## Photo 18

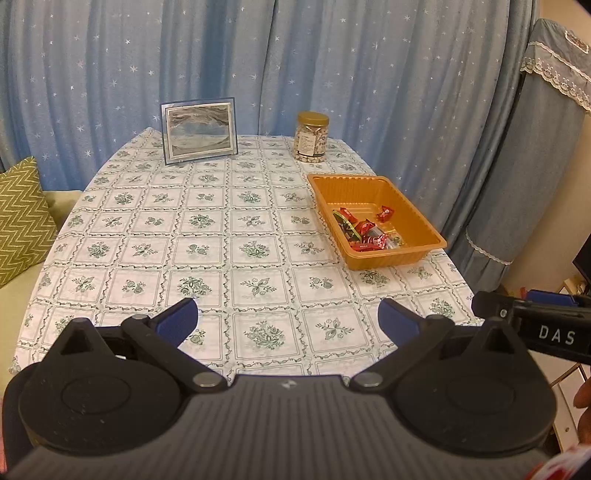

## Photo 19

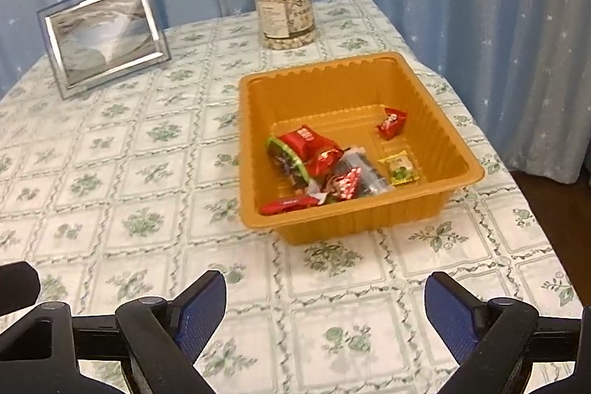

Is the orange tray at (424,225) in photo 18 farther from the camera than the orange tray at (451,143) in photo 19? Yes
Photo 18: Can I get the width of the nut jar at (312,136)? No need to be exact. Around 96 mm
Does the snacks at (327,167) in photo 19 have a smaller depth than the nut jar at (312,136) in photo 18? Yes
